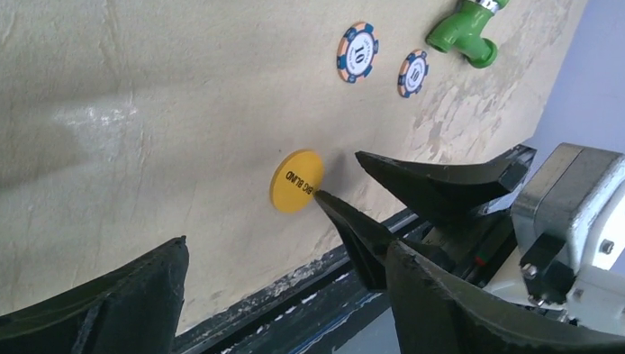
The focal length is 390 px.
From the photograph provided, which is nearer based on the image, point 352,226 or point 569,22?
point 352,226

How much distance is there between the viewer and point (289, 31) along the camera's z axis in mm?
217

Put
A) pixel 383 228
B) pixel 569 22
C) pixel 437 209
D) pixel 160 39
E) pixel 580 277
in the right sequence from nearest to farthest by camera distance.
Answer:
1. pixel 580 277
2. pixel 160 39
3. pixel 383 228
4. pixel 437 209
5. pixel 569 22

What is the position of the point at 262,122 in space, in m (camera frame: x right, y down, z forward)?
(-0.030, -0.032, 0.230)

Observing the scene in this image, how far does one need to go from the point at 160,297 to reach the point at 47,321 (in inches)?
1.77

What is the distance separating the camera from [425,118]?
0.379 m

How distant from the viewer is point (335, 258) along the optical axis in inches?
14.35

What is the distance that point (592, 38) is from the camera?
0.629 meters

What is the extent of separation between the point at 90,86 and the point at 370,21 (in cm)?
18.2

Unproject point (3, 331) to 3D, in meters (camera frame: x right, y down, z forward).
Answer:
(-0.052, 0.026, 0.063)

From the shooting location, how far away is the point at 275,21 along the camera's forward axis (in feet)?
0.681

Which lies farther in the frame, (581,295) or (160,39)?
(160,39)

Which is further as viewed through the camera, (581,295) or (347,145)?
(347,145)

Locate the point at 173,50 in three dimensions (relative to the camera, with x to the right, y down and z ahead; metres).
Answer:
(-0.063, -0.057, 0.175)

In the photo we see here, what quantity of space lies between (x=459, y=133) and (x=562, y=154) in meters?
0.318

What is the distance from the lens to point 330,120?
27.4 cm

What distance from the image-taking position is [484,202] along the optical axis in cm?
21.9

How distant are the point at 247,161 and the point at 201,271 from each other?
7.7 cm

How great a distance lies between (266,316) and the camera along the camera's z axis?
0.318m

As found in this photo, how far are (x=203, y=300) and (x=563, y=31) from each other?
63.2 cm

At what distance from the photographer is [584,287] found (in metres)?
0.136

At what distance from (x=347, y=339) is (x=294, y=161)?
274 millimetres

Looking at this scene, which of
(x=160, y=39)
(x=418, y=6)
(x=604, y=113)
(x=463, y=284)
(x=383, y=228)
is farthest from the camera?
(x=604, y=113)
